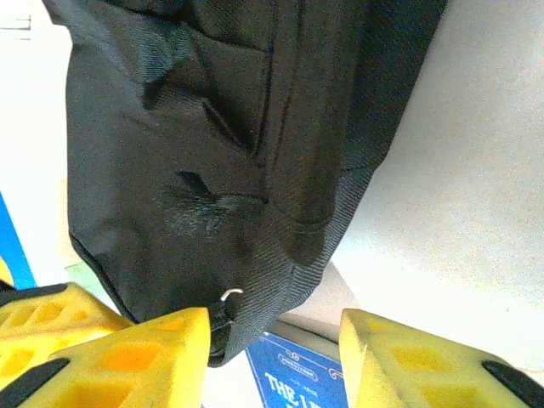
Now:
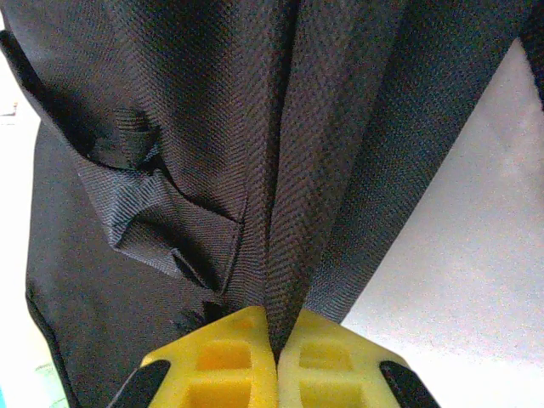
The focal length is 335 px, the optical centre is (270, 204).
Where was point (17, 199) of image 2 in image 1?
[39, 114]
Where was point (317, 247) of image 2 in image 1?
moved
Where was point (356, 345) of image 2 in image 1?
on the gripper
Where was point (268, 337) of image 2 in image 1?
on the gripper
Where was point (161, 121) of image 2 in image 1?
out of view
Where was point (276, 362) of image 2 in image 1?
on the gripper
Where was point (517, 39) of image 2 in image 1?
out of view
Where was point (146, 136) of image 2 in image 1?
out of view
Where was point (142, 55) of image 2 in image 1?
out of view
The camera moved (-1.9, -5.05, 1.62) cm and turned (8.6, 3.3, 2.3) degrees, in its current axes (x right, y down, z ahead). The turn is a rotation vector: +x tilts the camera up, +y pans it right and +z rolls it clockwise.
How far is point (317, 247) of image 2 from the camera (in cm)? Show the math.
Match in image 1: it moved, so can't triangulate
Depth by eye ≈ 7.3 cm
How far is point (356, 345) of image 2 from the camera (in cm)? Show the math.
Match in image 1: it moves with the camera, so can't triangulate
Depth by eye ≈ 7.0 cm
